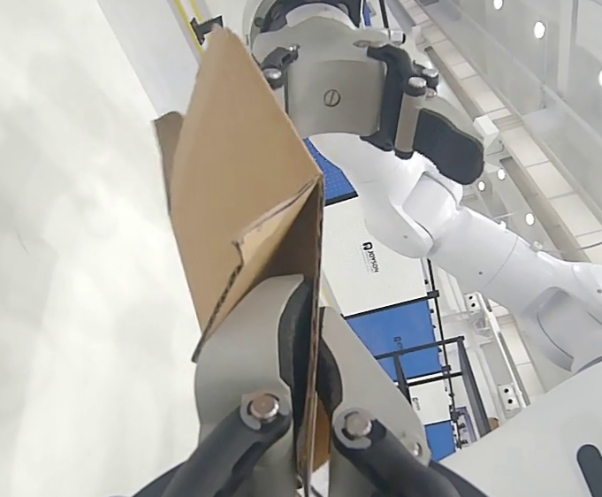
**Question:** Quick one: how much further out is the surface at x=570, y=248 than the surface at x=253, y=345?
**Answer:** 4765 millimeters

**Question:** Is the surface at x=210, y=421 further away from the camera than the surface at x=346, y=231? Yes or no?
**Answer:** no

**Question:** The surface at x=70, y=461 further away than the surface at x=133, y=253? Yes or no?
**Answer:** no

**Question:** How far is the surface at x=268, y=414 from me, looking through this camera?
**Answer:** 82 millimeters

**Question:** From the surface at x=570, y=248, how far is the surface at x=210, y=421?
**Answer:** 5739 millimeters

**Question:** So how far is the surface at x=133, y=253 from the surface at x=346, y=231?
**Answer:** 3503 millimeters

